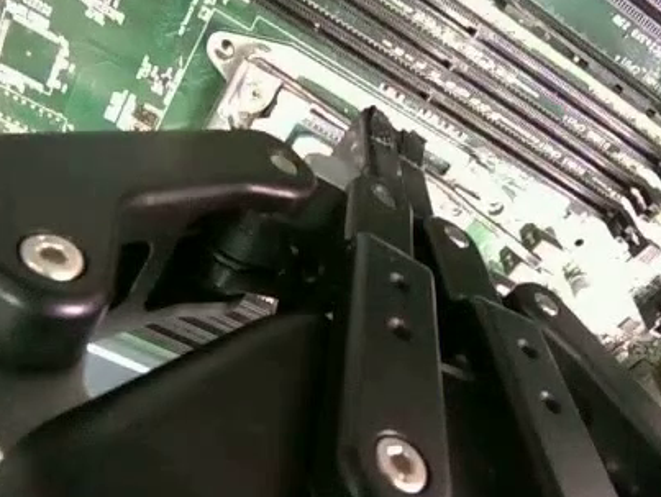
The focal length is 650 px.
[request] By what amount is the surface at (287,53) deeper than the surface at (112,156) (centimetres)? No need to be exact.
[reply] 8 centimetres.
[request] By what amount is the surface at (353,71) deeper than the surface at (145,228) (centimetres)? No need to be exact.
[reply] 9 centimetres.
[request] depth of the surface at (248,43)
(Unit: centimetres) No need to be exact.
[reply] 18 centimetres.
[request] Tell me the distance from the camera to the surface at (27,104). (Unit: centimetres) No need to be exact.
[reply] 19 centimetres.
